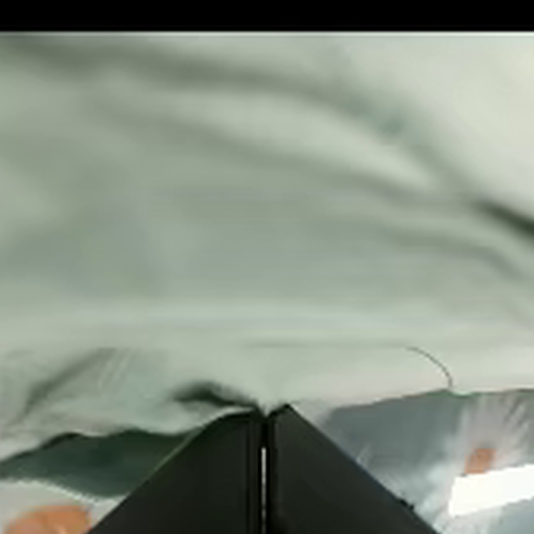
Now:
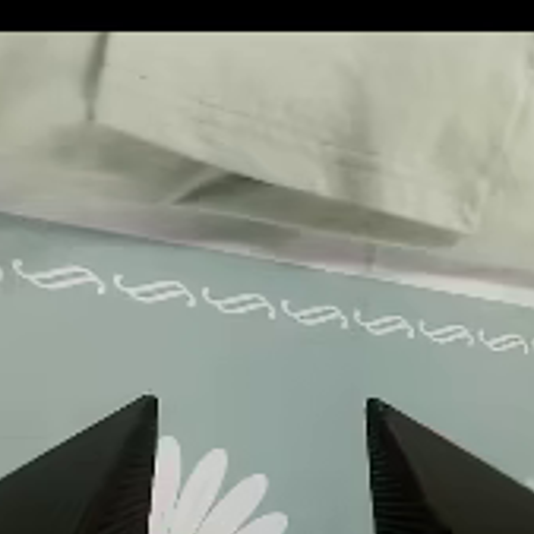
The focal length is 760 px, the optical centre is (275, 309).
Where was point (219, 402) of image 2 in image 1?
[133, 355]
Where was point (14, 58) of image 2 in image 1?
out of view
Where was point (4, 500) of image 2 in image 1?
on the gripper
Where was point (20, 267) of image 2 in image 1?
out of view
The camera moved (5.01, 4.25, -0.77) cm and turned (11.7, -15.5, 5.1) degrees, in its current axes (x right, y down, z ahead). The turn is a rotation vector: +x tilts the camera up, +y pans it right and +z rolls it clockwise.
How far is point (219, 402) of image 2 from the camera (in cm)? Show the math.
Match in image 1: (133, 355)
Lens distortion: small
Without the rotation = (133, 355) rotated by (-11.7, 15.5, -5.1) degrees = (351, 518)
Disparity in x = 351 - 219 = 132 px
Pixels from centre = 351 - 275 = 76 px
Depth = (focal length × move right - pixels from centre × move ahead) / disparity = (760 × 5.01 - 76 × (-0.77)) / 132 = (3807.6 - (-58.52)) / 132 = 3866.12 / 132 = 29.3 cm
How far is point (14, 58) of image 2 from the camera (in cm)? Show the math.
Match in image 1: out of view, so can't triangulate
Estimated depth ≈ 25.7 cm
